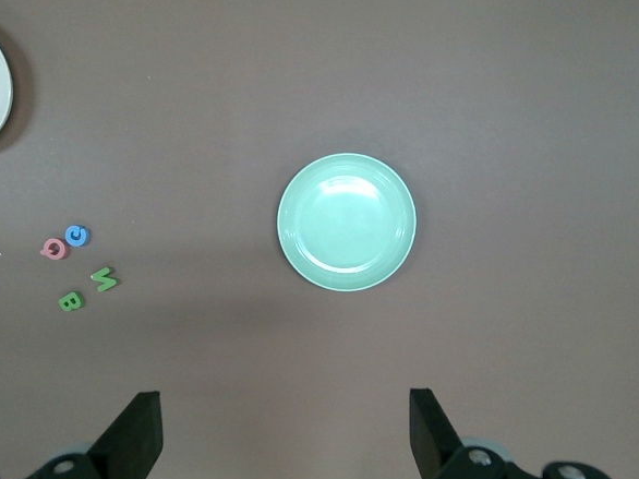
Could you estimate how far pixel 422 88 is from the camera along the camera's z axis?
608 mm

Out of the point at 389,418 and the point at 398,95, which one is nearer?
the point at 398,95

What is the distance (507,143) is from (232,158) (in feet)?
1.315

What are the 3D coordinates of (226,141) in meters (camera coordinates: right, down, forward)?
(-0.136, -0.143, 0.616)

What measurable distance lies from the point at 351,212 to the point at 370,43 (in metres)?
0.241

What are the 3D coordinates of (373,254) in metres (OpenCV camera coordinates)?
(0.080, 0.023, 0.628)

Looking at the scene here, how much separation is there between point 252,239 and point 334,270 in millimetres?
130

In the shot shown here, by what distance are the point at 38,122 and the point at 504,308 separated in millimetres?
747

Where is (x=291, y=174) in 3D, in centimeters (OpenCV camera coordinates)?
(-4.1, -9.6, 62.1)

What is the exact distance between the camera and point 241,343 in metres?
0.647

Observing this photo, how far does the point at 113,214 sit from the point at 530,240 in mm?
624

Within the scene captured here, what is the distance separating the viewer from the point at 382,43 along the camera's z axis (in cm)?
60.1

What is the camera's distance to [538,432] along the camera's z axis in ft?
2.163

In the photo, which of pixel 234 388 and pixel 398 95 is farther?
pixel 234 388

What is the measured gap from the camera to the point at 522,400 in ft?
2.147

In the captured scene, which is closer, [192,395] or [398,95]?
[398,95]

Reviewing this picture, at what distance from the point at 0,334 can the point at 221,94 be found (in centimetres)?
50.9

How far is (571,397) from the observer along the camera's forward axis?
0.654 metres

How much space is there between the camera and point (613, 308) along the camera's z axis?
64.0cm

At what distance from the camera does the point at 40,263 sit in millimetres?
635

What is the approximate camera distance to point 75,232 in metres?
0.624
